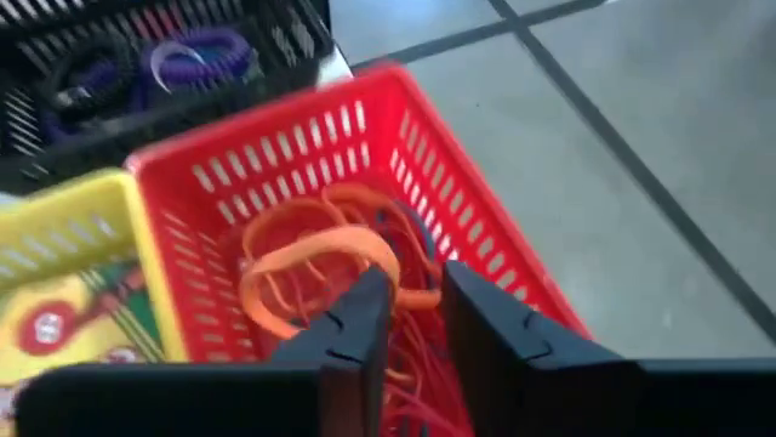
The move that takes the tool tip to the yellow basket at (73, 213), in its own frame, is 120 mm to the left, 9 mm up and 32 mm forward.
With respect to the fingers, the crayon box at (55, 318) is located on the left.
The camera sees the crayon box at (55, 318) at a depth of 134 mm.
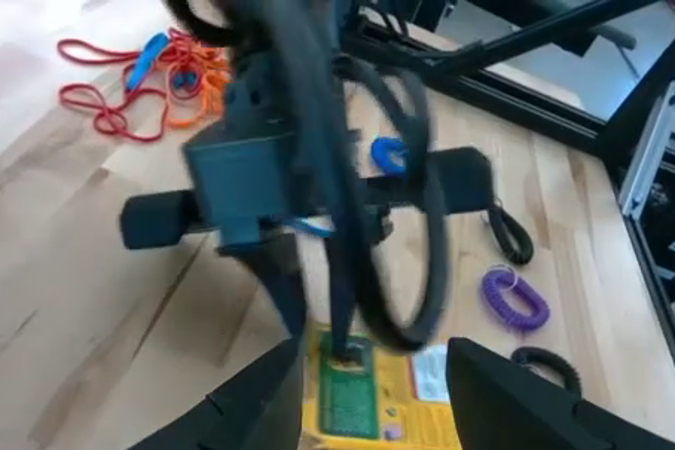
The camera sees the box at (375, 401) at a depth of 253 mm.
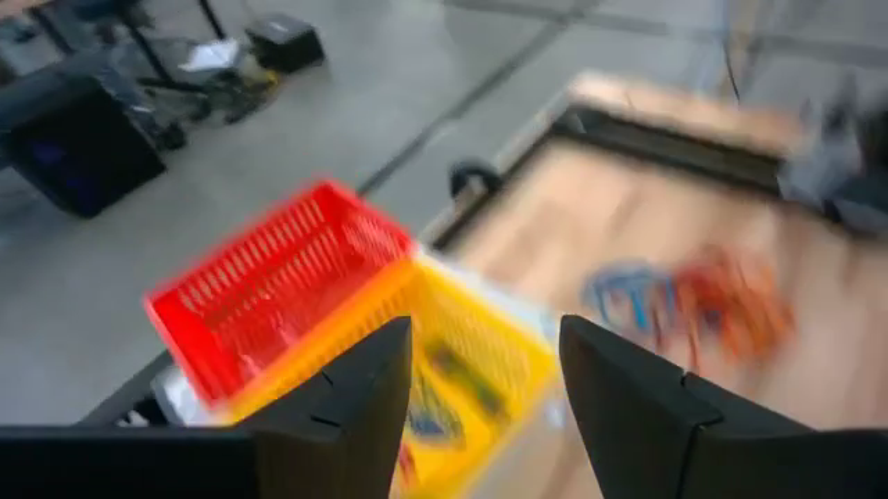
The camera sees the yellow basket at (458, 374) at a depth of 271 mm.
